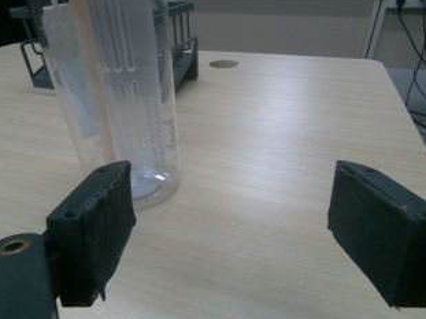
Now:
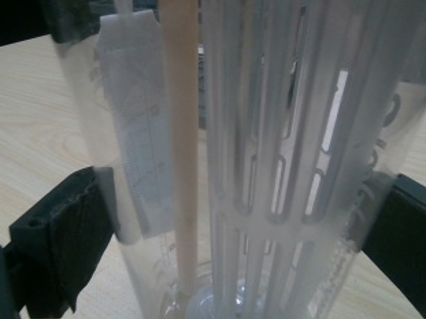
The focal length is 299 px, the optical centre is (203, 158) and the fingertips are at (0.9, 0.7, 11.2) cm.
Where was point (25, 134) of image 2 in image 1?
out of view
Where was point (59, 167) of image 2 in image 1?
[20, 131]
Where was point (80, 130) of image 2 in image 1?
[33, 110]
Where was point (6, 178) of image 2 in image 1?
out of view
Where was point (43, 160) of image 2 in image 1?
[5, 129]
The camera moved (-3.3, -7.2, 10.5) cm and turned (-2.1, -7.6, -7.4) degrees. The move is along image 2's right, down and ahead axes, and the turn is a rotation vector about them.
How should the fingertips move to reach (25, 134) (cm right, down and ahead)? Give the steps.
Same point in image 1: out of view, so can't triangulate
Depth ~ 28.3 cm
Right of the camera ~ -17.0 cm
Down from the camera ~ -2.3 cm
Offset = (right, down, depth) - fingertips = (-17.0, -2.3, 28.3) - (0.9, 0.7, 11.2) = (-17.9, -3.0, 17.1) cm
Between the fingers? no
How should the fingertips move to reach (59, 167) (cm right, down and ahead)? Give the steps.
Same point in image 1: (20, 131)
Lens distortion: small
Corrected for the turn = (20, 131) rotated by (2.1, 7.6, 7.4) degrees = (75, 103)
Shift in y = 103 - 167 = -64 px
Pixels from centre = 103 - 158 = -55 px
Depth = (focal length * move down - pixels from centre * move ahead) / shift = (299 * (-7.2) - (-55) * 10.5) / (-64) = (-2152.8 - (-577.5)) / (-64) = -1575.3 / (-64) = 24.6 cm
Right of the camera = (x - centre x) * depth / focal length = (59 - 203) * 24.6 / 299 = -11.8 cm
Down from the camera = (y - centre y) * depth / focal length = (167 - 158) * 24.6 / 299 = 0.7 cm
Offset = (right, down, depth) - fingertips = (-11.8, 0.7, 24.6) - (0.9, 0.7, 11.2) = (-12.7, 0.0, 13.4) cm
Between the fingers? no
